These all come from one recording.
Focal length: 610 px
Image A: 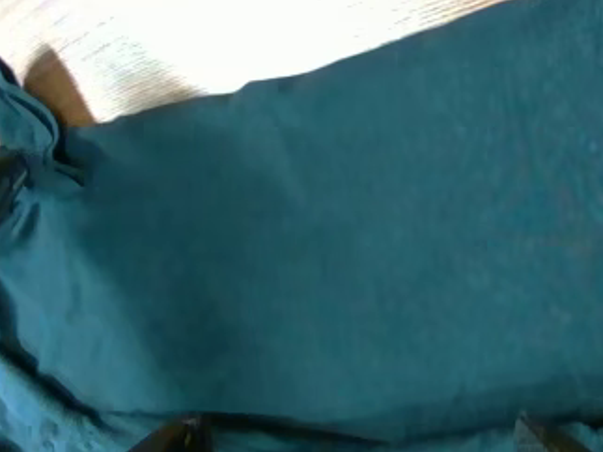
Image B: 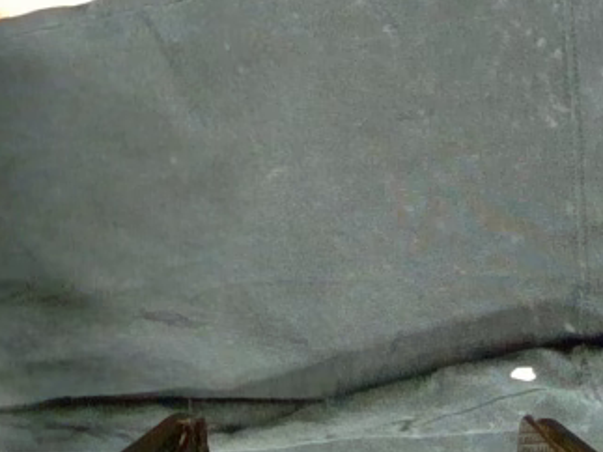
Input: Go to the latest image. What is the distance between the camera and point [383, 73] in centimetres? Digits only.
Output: 20.9
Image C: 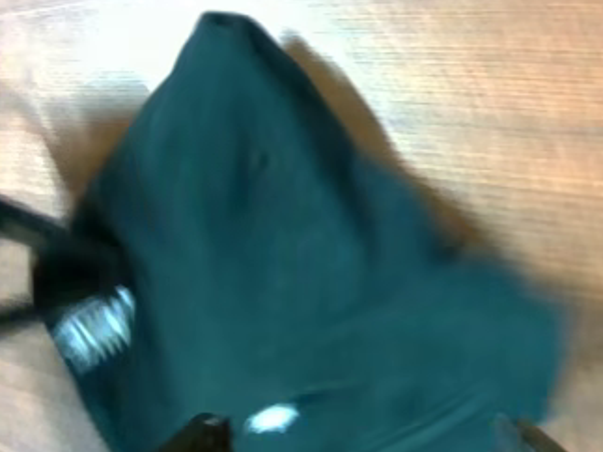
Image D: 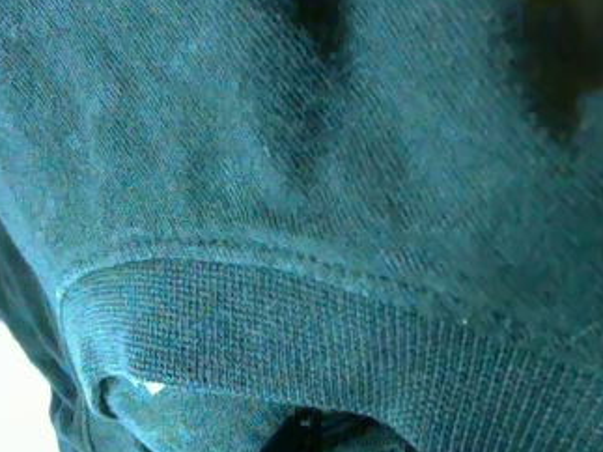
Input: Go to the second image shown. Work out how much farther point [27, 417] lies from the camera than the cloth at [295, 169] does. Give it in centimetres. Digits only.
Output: 10.3
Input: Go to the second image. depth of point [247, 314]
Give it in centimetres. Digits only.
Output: 26.1
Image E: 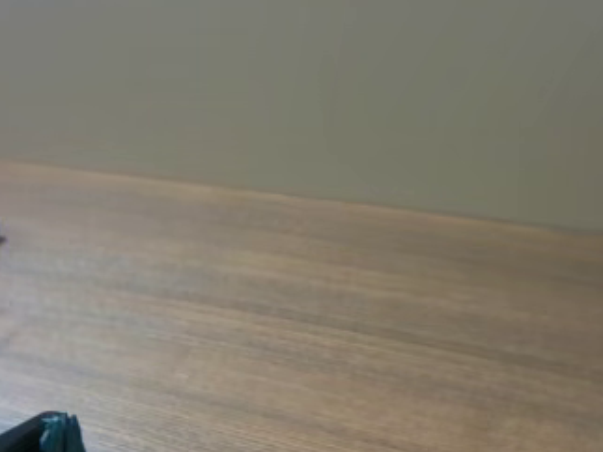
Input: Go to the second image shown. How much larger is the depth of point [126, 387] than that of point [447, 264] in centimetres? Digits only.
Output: 8.3
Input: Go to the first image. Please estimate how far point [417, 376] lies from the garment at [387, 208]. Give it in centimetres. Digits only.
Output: 7.8
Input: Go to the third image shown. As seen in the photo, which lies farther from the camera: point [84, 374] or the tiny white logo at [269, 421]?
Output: point [84, 374]
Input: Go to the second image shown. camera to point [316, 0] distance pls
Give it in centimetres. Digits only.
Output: 21.1
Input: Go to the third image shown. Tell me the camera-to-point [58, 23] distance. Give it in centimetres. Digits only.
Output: 32.1
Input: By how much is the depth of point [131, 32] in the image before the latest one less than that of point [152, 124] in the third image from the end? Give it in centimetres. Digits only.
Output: 19.0
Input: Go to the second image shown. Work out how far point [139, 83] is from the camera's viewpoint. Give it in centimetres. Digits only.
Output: 25.0
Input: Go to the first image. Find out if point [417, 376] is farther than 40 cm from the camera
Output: Nope.
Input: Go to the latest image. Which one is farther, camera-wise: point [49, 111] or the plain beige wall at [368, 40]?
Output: point [49, 111]
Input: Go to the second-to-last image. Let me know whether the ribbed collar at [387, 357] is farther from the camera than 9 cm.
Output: Nope.
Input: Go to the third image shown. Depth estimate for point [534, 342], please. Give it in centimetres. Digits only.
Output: 19.0
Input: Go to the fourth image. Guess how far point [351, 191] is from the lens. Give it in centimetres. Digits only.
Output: 6.8
